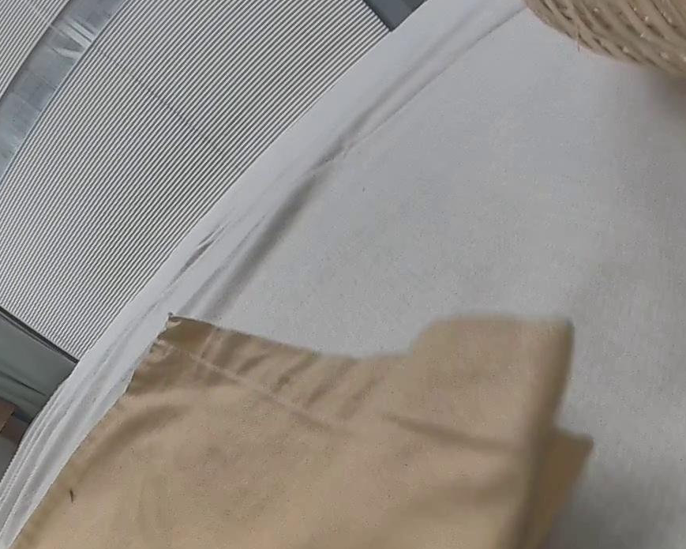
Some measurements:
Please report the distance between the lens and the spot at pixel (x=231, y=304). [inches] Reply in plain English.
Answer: The spot at pixel (x=231, y=304) is at a depth of 10.3 in.
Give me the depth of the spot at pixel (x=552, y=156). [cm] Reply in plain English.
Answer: In this image, the depth of the spot at pixel (x=552, y=156) is roughly 13.4 cm.
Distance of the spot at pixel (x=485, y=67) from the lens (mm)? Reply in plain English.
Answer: The depth of the spot at pixel (x=485, y=67) is 247 mm.
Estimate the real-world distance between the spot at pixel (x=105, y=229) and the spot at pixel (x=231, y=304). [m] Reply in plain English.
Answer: The distance from the spot at pixel (x=105, y=229) to the spot at pixel (x=231, y=304) is 1.034 m.
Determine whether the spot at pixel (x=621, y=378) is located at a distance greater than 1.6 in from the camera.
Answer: Yep
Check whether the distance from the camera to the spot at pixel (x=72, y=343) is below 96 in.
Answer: Yep
